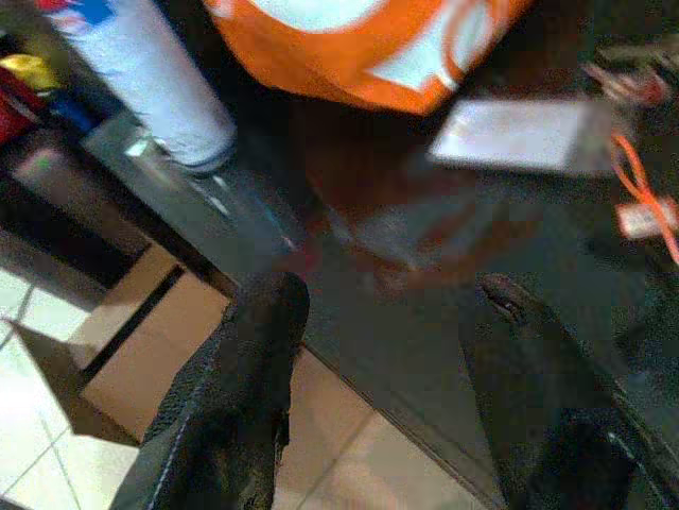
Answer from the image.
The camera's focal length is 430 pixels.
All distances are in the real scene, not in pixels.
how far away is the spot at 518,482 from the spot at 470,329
around 31 millimeters
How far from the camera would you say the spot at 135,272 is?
around 814 millimeters
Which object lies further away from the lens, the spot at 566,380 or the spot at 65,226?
the spot at 65,226
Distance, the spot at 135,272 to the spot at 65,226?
around 214 millimeters
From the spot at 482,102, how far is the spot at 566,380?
around 282 millimeters
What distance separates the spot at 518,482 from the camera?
around 70 millimeters
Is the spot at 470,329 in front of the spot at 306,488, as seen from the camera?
yes
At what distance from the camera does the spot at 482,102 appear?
around 307 millimeters
